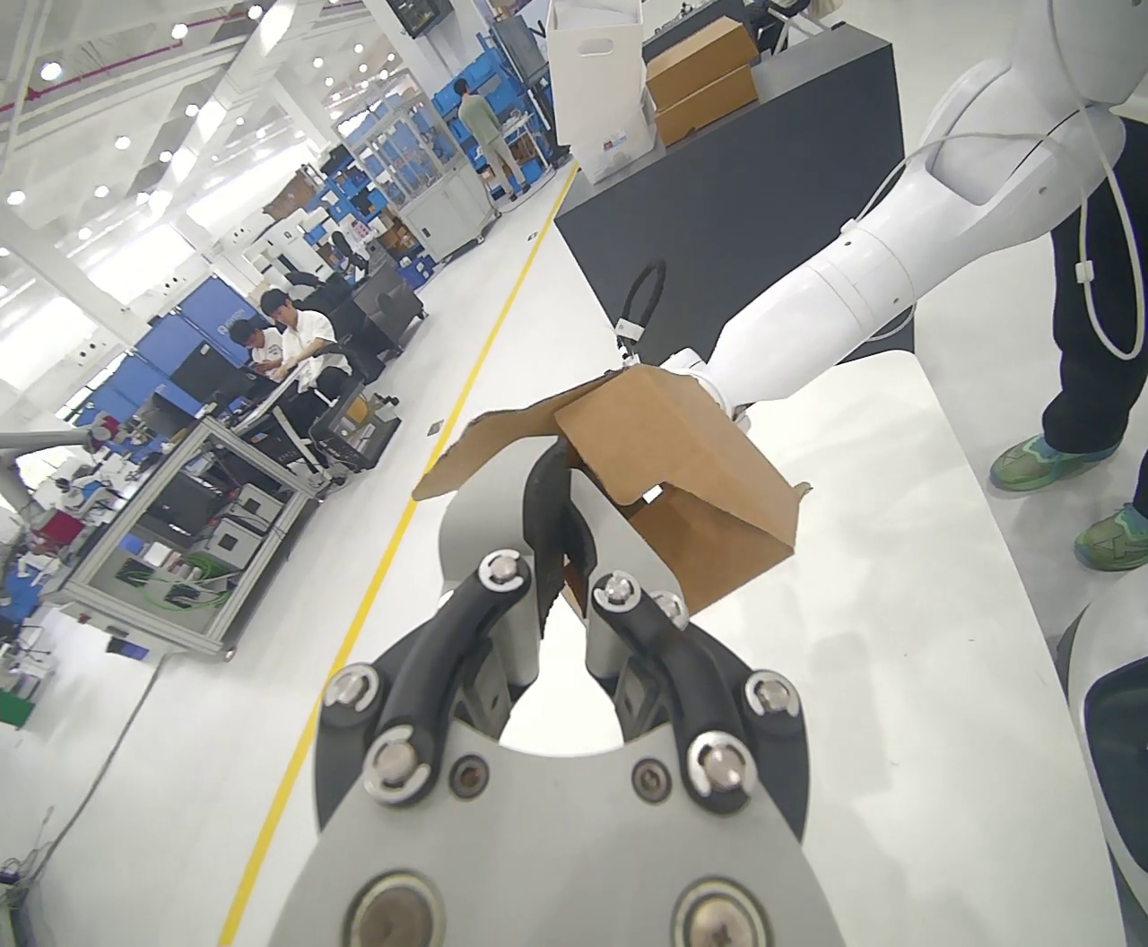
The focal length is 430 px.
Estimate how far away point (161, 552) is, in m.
2.77
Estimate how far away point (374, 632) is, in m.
1.88
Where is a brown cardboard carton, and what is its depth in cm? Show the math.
Position in the image: (719, 47)
Edge pixels: (648, 88), (748, 32)
Apparent size = sqrt((748 - 648)^2 + (88 - 32)^2) = 115 px
Actual size ≈ 21.0 cm
Distance = focal length * actual size / apparent size = 430 * 21.0 / 115 = 78.5 cm
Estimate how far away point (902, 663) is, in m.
0.38
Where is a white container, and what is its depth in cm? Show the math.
Position in the image: (592, 38)
Edge pixels: (550, 73), (644, 67)
Apparent size = sqrt((644 - 550)^2 + (73 - 67)^2) = 94 px
Actual size ≈ 20.0 cm
Distance = focal length * actual size / apparent size = 430 * 20.0 / 94 = 91.5 cm
